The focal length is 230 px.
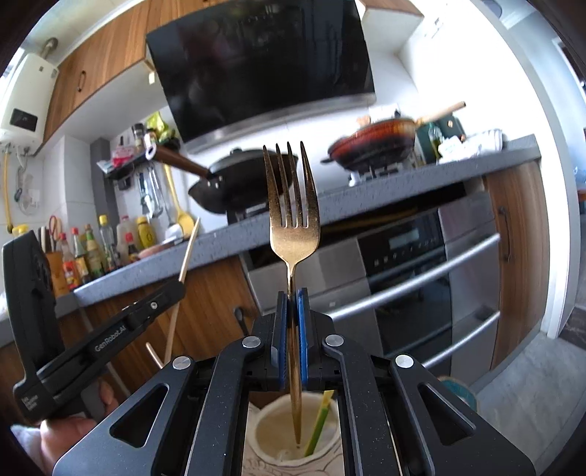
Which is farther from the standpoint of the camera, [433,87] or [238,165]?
[433,87]

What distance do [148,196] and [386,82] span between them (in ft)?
4.31

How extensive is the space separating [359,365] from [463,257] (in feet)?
1.41

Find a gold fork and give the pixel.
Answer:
(295, 239)

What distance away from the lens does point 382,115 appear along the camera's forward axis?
90.7cm

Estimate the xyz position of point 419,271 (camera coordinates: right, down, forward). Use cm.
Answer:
(25.0, 5.8, 39.6)

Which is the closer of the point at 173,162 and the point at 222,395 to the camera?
the point at 222,395

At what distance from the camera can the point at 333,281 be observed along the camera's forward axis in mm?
389

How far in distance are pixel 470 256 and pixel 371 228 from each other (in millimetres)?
226

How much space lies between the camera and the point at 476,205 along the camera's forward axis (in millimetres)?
393

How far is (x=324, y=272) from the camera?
38.7 centimetres

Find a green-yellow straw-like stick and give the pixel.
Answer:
(321, 421)

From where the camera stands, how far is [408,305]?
15.84 inches

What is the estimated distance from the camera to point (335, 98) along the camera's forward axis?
84.1cm

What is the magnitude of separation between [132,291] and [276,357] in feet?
1.44

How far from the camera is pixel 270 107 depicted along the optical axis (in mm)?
827

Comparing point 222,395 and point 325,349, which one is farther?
point 325,349

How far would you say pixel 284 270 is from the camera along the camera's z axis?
38.4 centimetres

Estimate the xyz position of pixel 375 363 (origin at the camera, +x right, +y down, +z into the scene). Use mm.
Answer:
(31, 45, 72)

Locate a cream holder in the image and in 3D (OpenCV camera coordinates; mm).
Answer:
[266,421], at (-24, 157, 150)
